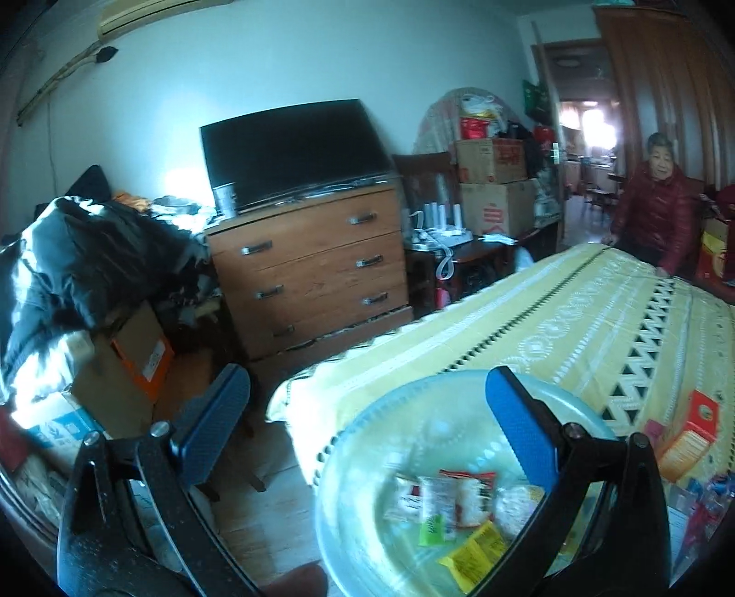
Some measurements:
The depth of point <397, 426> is 0.40m.
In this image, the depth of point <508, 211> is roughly 1.35m.
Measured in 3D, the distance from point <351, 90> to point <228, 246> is 1.04m.
